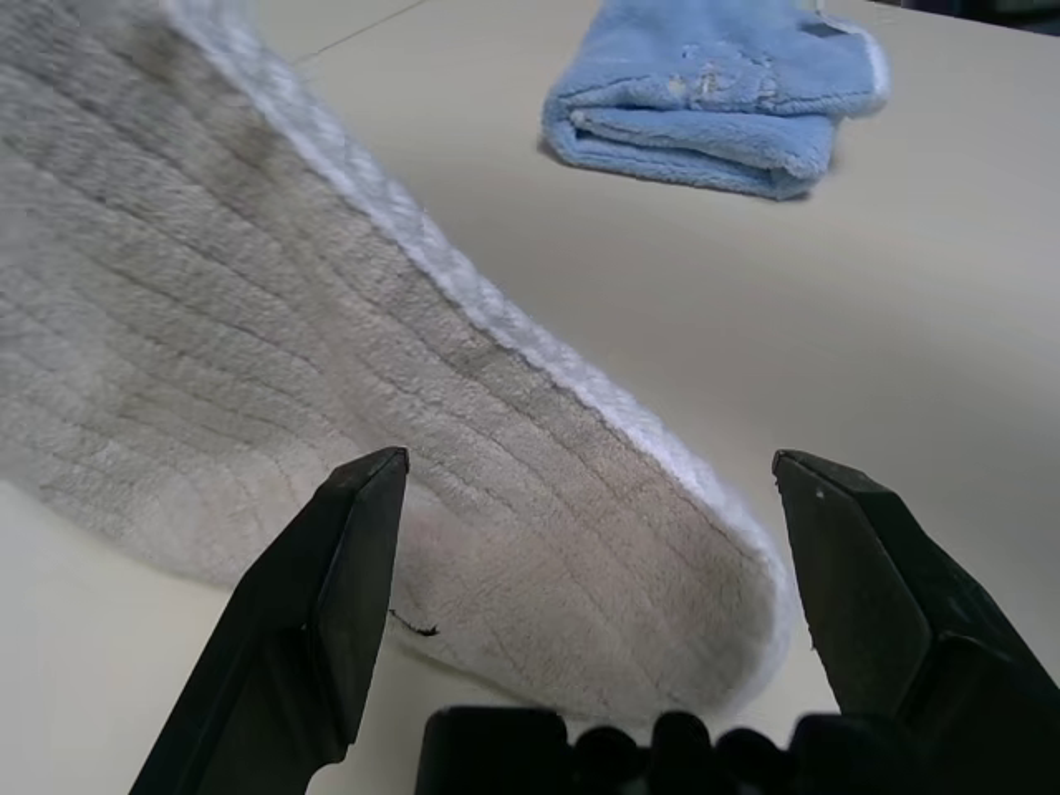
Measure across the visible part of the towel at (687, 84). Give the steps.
Real size ≈ 16.0 cm
Endpoints: (570, 66), (868, 113)
Size in the image = √((868 - 570)² + (113 - 66)²) = 302 px
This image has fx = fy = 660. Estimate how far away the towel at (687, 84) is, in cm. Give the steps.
Distance from the camera = focal length × real size / size in the image = 660 × 16.0 / 302 = 35.0 cm
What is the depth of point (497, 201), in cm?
35.1
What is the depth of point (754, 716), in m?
0.190
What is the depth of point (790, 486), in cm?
11.5
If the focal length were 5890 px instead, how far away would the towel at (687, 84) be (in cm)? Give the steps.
Distance from the camera = focal length × real size / size in the image = 5890 × 16.0 / 302 = 312.1 cm
